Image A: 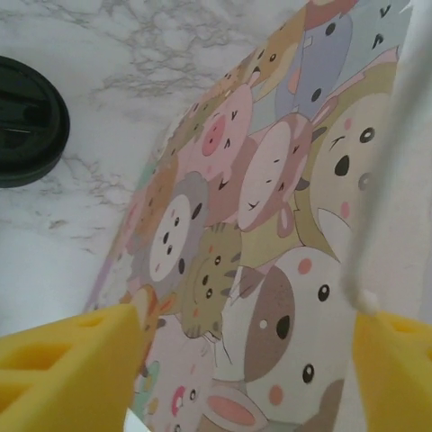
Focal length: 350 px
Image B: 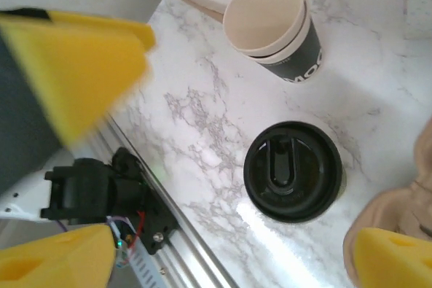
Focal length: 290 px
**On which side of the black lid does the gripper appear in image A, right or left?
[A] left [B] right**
B

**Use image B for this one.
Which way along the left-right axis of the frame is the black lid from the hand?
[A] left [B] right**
B

